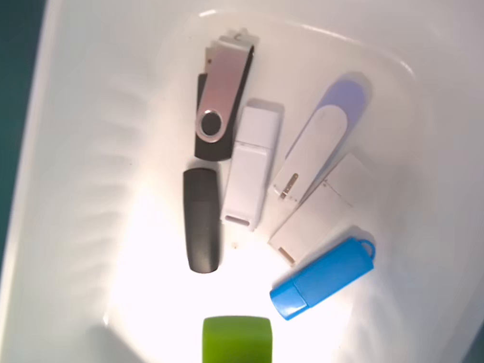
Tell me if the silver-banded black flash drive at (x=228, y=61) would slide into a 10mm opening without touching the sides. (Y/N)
N

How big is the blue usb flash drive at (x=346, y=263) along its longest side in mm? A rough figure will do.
55mm

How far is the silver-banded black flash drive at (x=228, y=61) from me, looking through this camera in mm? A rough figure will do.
154mm

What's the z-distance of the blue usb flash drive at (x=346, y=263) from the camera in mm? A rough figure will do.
154mm

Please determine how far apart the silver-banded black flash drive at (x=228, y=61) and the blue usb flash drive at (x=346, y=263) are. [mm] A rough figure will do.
106mm

